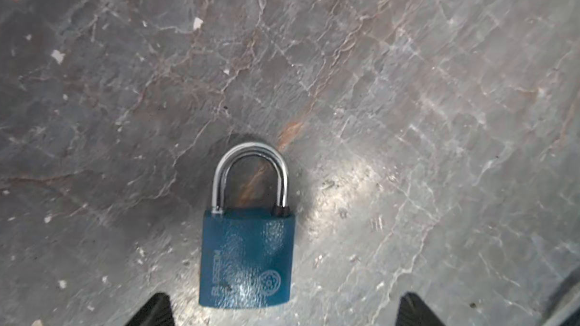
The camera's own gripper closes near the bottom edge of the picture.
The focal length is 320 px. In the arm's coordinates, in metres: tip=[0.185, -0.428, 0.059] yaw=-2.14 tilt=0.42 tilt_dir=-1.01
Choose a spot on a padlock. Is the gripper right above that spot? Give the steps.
Padlock: pixel (246, 246)
Going straight down, the gripper lands at: (263, 260)
Error right in the picture ~ -0.007 m
Error up in the picture ~ 0.006 m
Picture right, in the arm's axes = (cos(yaw), sin(yaw)) = (cos(-2.14), sin(-2.14)) = (-0.539, -0.842)
Picture up, in the arm's axes = (-sin(yaw), cos(yaw)) = (0.842, -0.539)
Move = error right * picture right + error up * picture up = -0.007 * (-0.539, -0.842) + 0.006 * (0.842, -0.539) = (0.009, 0.003) m
Target = tip + move = (0.185, -0.428) + (0.009, 0.003) = (0.194, -0.425) m
Distance to move = sqrt(0.009**2 + 0.003**2) = 0.009 m
Lined up (within 0.02 m)? 0.009 < 0.02, so yes
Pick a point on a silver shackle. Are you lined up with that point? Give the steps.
Silver shackle: pixel (249, 149)
Going straight down, the gripper lands at: (263, 260)
Error right in the picture ~ -0.005 m
Error up in the picture ~ 0.041 m
Picture right, in the arm's axes = (cos(yaw), sin(yaw)) = (cos(-2.14), sin(-2.14)) = (-0.539, -0.842)
Picture up, in the arm's axes = (-sin(yaw), cos(yaw)) = (0.842, -0.539)
Move = error right * picture right + error up * picture up = -0.005 * (-0.539, -0.842) + 0.041 * (0.842, -0.539) = (0.037, -0.018) m
Target = tip + move = (0.185, -0.428) + (0.037, -0.018) = (0.222, -0.446) m
Distance to move = sqrt(0.037**2 + (-0.018)**2) = 0.041 m
Lined up (within 0.02 m)? 0.041 >= 0.02, so no
